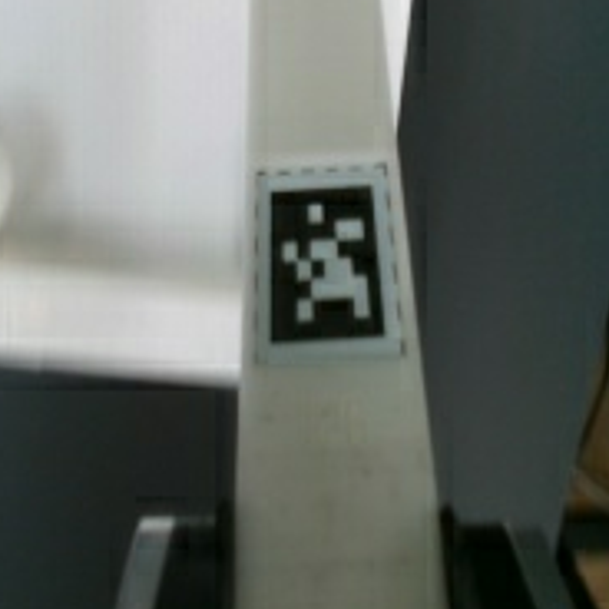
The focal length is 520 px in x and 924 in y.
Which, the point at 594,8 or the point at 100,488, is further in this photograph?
the point at 100,488

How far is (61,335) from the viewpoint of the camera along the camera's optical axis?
260 mm

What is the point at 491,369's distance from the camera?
32.3 cm

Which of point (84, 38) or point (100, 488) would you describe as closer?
point (84, 38)

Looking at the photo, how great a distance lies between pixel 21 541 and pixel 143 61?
181mm

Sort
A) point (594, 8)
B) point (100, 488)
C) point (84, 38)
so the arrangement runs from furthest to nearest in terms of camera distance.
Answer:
point (100, 488)
point (594, 8)
point (84, 38)

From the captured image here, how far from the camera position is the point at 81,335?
261 millimetres

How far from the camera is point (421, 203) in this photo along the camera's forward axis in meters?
0.295

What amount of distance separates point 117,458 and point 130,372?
0.035m

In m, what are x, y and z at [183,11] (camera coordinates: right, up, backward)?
(-0.060, 0.082, -0.257)

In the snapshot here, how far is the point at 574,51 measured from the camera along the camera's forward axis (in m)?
0.285

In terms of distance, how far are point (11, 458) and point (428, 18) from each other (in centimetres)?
27.1

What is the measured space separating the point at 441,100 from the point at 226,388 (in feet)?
0.499

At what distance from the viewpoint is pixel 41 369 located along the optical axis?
29.1 cm

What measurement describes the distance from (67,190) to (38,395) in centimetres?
7.2

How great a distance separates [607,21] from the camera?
0.283 meters

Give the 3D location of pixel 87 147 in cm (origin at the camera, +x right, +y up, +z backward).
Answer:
(-11.1, 4.5, -26.6)

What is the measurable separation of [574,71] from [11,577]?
1.202 feet

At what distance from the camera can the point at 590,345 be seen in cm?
32.7

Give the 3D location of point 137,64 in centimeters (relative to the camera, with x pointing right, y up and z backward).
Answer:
(-8.4, 6.8, -26.0)

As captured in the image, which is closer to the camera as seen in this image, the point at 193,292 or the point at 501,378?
the point at 193,292

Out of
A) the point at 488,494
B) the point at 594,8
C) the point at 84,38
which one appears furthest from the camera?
the point at 488,494

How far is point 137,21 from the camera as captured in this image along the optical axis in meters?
0.256
